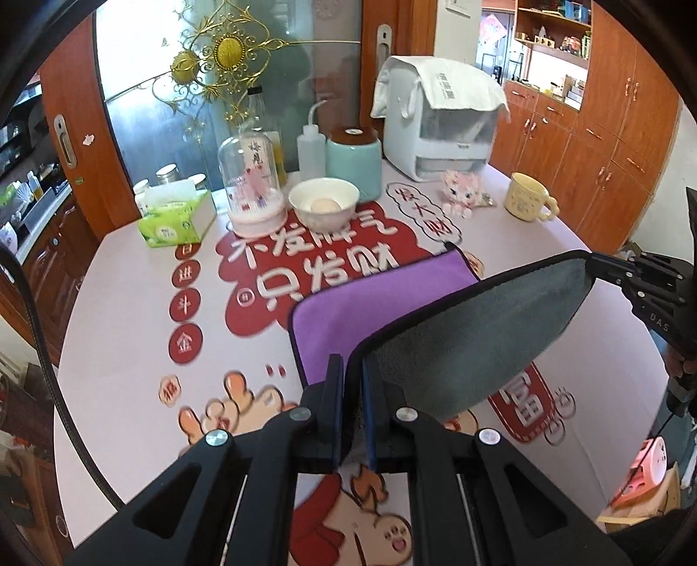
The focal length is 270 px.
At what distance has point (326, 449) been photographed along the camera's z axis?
67mm

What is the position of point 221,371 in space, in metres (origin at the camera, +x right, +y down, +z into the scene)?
(-0.149, 0.091, 0.286)

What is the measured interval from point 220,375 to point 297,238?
0.829 ft

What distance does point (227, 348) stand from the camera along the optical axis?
30.5 centimetres

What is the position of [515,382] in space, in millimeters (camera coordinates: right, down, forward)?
(213, 110, 277)

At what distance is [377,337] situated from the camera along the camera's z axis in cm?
12.9

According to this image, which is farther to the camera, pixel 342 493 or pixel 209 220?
pixel 209 220

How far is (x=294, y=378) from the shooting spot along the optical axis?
28.6cm

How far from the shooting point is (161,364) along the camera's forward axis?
28.4 centimetres

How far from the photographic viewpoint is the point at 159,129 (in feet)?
1.346

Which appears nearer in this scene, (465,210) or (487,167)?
(465,210)

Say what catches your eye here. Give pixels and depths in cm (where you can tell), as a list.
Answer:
- white appliance [440,139]: 48.0 cm
- yellow mug [527,202]: 45.9 cm
- glass dome [255,186]
- pink toy [459,196]: 46.0 cm
- tissue box [176,220]: 38.4 cm
- pink table [130,314]: 33.1 cm

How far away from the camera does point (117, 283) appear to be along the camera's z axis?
0.371m

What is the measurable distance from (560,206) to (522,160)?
48.7cm

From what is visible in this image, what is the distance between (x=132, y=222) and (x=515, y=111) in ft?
7.988

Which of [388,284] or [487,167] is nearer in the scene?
[388,284]

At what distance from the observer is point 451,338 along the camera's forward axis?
146 millimetres

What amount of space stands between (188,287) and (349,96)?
556mm
